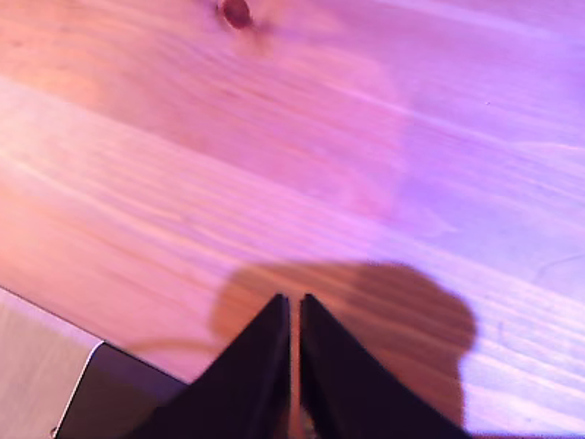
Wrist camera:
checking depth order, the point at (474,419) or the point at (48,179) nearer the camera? That would be the point at (474,419).
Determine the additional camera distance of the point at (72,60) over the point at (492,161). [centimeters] It's 5.3 cm farther away.
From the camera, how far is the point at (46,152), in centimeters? About 29.8 cm from the camera.
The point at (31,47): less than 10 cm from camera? Nope
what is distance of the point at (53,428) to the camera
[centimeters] Estimated at 27.5 cm.
